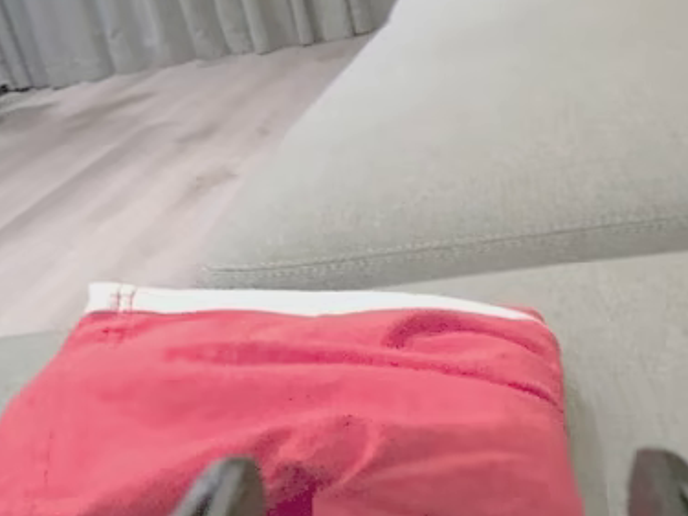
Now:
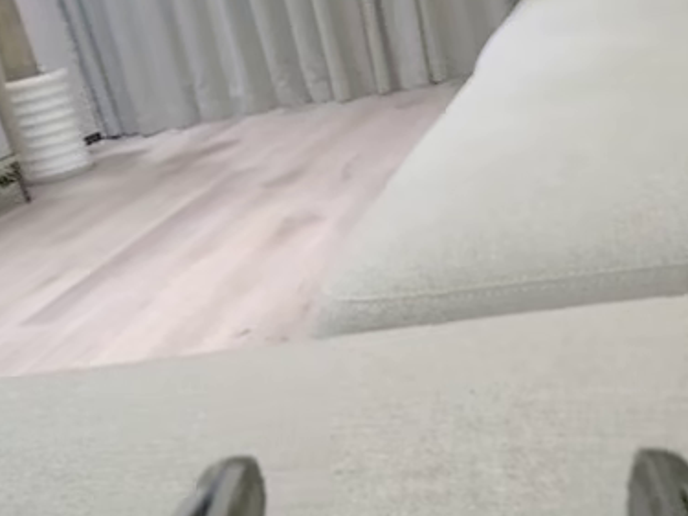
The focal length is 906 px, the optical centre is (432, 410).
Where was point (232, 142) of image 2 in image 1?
[145, 95]
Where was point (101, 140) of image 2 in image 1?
[8, 93]
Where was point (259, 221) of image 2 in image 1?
[171, 179]
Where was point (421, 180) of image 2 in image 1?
[310, 140]
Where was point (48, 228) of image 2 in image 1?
out of view
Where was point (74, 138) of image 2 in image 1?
out of view
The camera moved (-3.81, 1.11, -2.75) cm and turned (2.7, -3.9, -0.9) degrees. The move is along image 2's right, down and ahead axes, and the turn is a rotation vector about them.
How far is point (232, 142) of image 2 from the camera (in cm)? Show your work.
Match in image 1: (145, 95)
Lens distortion: small
With the camera's turn undone = (145, 95) rotated by (-2.7, 3.9, 0.9) degrees = (220, 144)
Disparity in x = 220 − 232 = -12 px
Pixels from centre = 220 − 432 = -212 px
Depth = (focal length × move right − pixels from centre × move ahead) ÷ disparity = (906 × (-3.81) − (-212) × (-2.75)) ÷ (-12) = (-3451.86 − 583) ÷ (-12) = -4034.86 ÷ (-12) = 336.2 cm
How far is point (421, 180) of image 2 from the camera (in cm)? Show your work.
Match in image 1: (310, 140)
Lens distortion: small
With the camera's turn undone = (310, 140) rotated by (-2.7, 3.9, 0.9) degrees = (377, 186)
Disparity in x = 377 − 421 = -44 px
Pixels from centre = 377 − 432 = -55 px
Depth = (focal length × move right − pixels from centre × move ahead) ÷ disparity = (906 × (-3.81) − (-55) × (-2.75)) ÷ (-44) = (-3451.86 − 151.25) ÷ (-44) = -3603.11 ÷ (-44) = 81.9 cm
